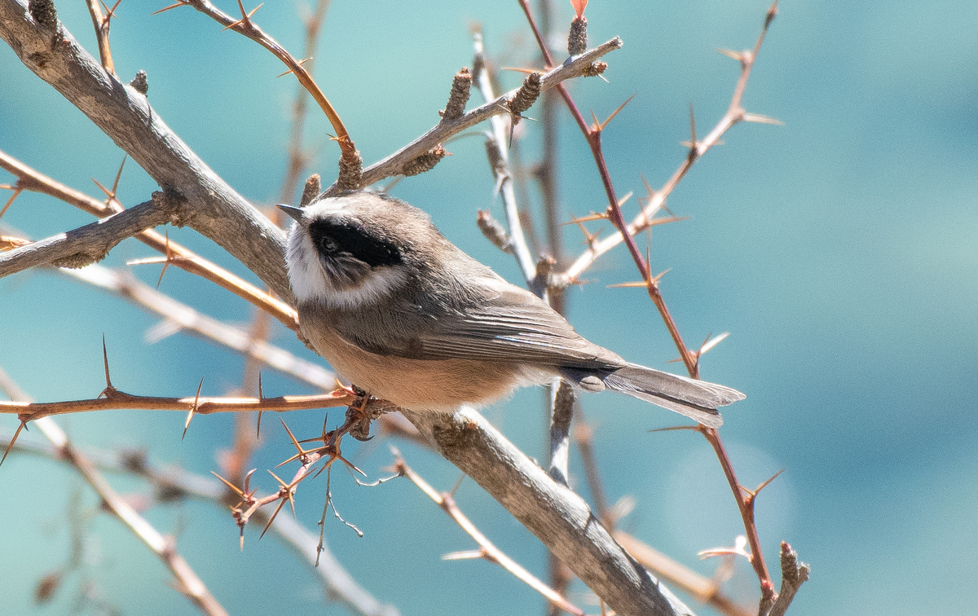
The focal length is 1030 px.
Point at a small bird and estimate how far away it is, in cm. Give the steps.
Pixel: (447, 317)
Edge pixels: (287, 254), (720, 422)
Size in pixels = sqrt((720 - 287)^2 + (422 - 254)^2) = 464 px
True size ≈ 9.7 cm
Depth = focal length * true size / size in pixels = 1030 * 9.7 / 464 = 21.5 cm
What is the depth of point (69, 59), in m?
0.161
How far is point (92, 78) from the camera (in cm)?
16.2
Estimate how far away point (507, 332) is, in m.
0.214
